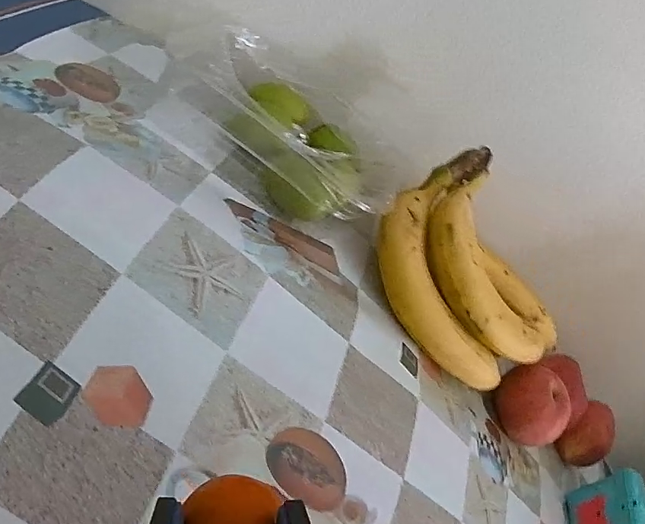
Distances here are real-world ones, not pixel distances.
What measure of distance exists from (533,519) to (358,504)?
0.231 metres

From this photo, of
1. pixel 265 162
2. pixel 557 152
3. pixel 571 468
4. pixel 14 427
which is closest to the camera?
pixel 14 427

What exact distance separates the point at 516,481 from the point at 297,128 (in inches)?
13.67

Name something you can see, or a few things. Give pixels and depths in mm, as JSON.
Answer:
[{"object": "turquoise box", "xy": [604, 519], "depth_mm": 372}]

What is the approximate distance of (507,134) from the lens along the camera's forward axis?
39.7 centimetres

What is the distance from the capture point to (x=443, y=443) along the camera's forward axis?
0.306m

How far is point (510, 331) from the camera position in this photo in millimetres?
348

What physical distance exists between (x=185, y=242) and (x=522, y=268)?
350mm

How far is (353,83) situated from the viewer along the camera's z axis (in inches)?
15.83

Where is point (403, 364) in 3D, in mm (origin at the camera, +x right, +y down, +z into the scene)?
(58, 70, 322)

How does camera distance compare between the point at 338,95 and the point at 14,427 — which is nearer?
the point at 14,427

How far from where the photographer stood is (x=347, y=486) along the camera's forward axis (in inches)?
9.22

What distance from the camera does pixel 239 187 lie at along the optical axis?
0.324 m

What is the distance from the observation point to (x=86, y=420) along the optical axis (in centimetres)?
16.5

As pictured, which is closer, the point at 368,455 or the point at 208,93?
the point at 368,455

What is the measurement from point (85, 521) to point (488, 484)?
0.985 ft

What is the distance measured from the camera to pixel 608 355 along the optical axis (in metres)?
0.484

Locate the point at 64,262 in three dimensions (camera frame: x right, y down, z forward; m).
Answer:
(-0.120, -0.005, 0.198)
